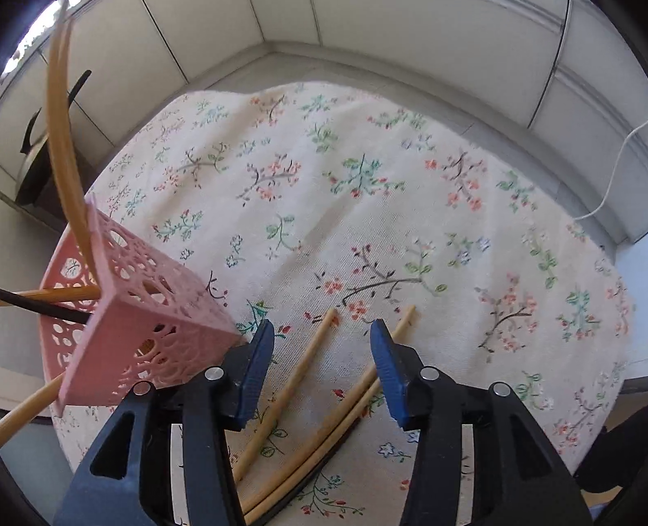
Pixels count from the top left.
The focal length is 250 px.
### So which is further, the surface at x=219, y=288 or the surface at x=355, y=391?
The surface at x=219, y=288

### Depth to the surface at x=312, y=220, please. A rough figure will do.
166 millimetres

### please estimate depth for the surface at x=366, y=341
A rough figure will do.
133 millimetres

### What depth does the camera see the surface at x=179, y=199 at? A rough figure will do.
196 millimetres

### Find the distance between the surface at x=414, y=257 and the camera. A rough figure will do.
147 millimetres

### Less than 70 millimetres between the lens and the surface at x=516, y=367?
No

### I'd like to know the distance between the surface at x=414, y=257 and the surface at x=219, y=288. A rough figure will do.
129 millimetres

